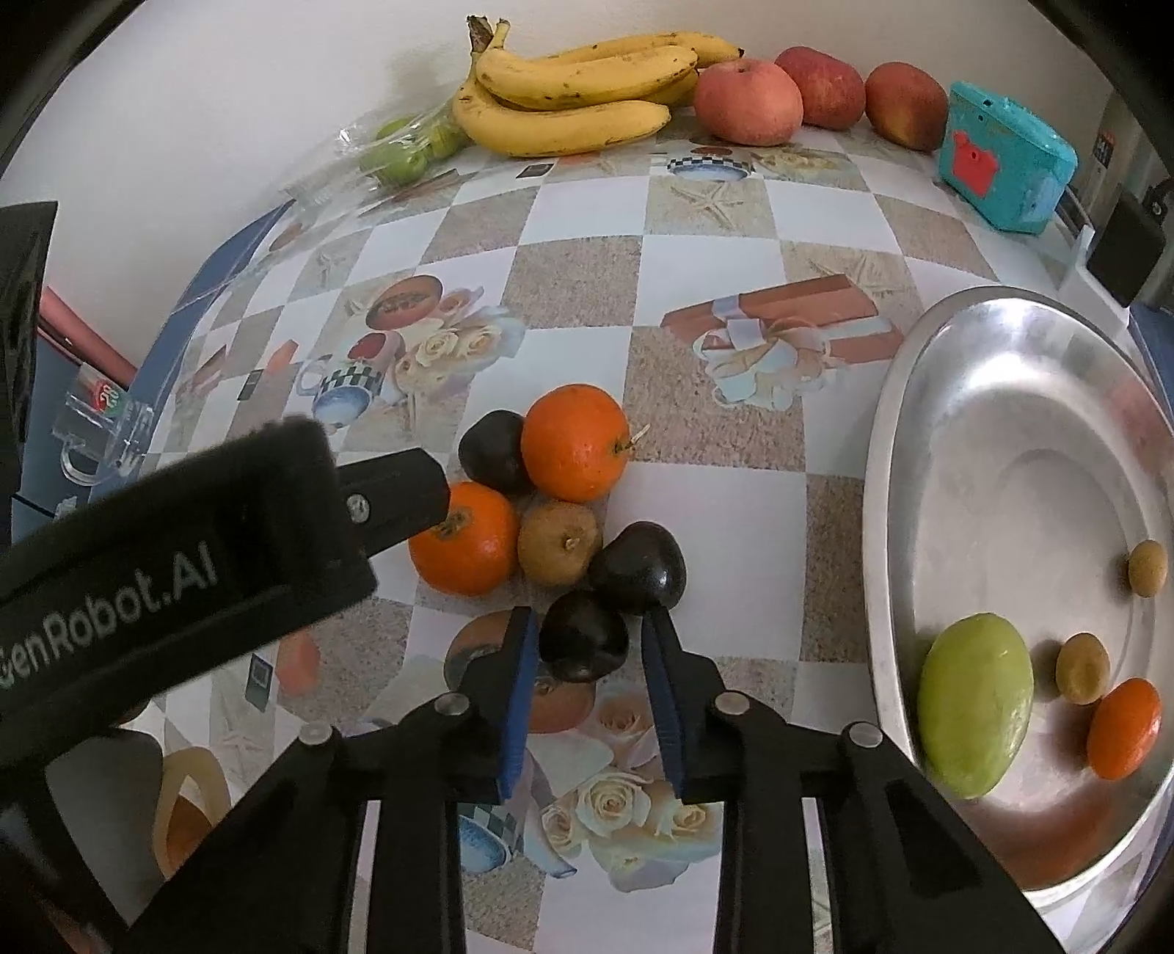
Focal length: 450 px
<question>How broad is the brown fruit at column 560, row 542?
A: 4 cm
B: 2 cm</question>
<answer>B</answer>
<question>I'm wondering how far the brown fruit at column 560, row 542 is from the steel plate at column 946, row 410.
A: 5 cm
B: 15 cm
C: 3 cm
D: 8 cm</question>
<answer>B</answer>
